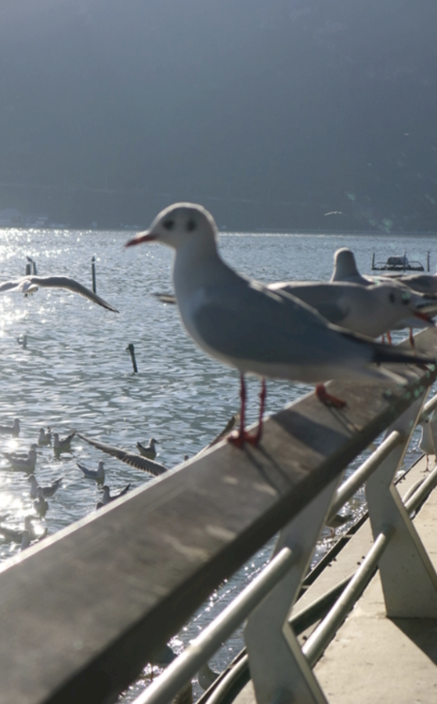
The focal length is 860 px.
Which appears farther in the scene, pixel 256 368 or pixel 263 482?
pixel 256 368

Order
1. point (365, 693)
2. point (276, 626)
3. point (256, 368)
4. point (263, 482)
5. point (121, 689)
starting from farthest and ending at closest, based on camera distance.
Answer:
1. point (365, 693)
2. point (256, 368)
3. point (276, 626)
4. point (263, 482)
5. point (121, 689)

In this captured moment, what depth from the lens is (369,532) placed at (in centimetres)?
572

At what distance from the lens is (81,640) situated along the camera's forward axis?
43.7 inches

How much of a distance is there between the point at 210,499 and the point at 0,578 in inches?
21.2

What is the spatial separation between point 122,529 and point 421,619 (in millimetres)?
2696

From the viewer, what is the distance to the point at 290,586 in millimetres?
2263

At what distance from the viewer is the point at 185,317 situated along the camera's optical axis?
8.82 feet

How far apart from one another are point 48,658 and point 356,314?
2663mm

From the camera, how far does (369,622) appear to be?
12.7 feet

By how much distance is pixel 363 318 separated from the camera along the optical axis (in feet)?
11.8

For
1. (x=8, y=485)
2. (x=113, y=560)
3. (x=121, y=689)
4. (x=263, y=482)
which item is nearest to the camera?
(x=121, y=689)

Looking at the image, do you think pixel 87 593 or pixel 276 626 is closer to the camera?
pixel 87 593

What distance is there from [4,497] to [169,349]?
2913 centimetres

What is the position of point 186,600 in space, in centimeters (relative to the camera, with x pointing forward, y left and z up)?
(131, 5, -38)

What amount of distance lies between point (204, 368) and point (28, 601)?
43427mm

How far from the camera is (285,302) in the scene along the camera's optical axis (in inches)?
104

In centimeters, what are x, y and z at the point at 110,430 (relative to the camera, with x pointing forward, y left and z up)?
(3076, 384, -279)

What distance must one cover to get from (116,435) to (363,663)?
2662 cm

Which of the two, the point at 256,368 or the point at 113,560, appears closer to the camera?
the point at 113,560

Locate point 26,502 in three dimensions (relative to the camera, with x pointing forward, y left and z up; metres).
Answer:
(22.16, 4.93, -3.88)

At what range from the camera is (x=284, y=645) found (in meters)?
2.25

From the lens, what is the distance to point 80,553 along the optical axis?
138 centimetres
